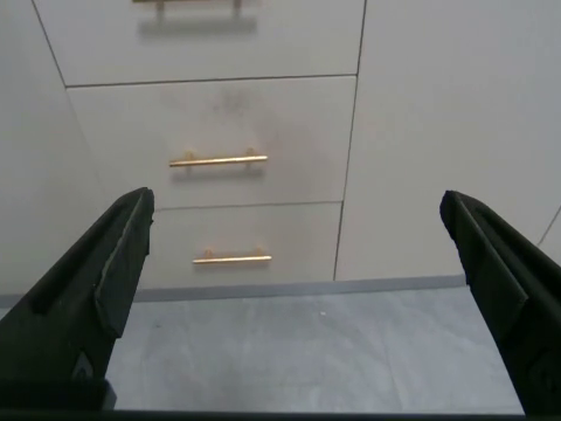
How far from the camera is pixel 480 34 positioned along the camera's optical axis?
0.506m

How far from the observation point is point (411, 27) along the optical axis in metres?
0.496

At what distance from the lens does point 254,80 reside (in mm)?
527

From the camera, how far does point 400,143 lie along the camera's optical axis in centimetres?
61.0

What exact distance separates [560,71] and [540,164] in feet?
0.544

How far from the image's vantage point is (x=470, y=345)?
2.610ft

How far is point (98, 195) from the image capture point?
0.640 m

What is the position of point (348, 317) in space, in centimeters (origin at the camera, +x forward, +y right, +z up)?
(84.1, 15.0, -23.5)

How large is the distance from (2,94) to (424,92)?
596mm

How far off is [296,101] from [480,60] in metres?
0.260

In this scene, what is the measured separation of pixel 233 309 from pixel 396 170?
0.469 m

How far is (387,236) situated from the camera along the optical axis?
750 millimetres

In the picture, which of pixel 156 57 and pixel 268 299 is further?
pixel 268 299

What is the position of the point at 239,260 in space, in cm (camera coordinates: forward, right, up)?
(75.2, -8.2, -9.8)

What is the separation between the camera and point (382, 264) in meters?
0.805

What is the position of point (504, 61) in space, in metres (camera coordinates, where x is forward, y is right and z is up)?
(0.531, 0.309, 0.206)

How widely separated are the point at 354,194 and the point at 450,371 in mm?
406

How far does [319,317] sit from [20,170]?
0.634m

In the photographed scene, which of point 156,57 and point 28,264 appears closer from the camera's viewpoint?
point 156,57

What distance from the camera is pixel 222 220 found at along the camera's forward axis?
69.6 cm
